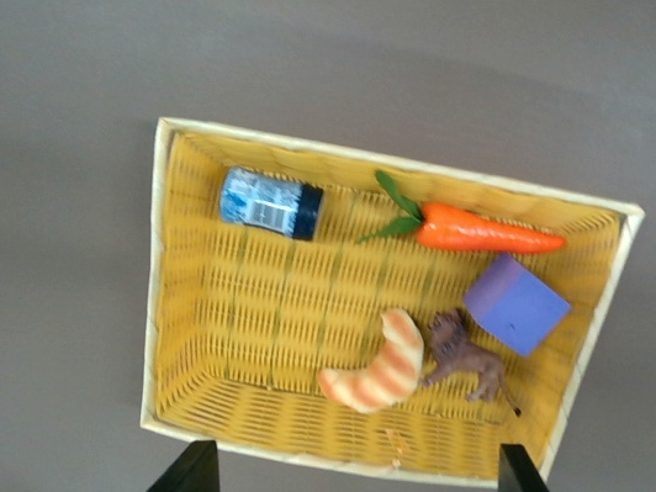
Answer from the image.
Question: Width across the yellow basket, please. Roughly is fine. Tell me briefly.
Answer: Something like 38 cm.

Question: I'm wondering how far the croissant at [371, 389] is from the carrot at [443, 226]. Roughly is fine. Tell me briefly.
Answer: Estimated: 17 cm.

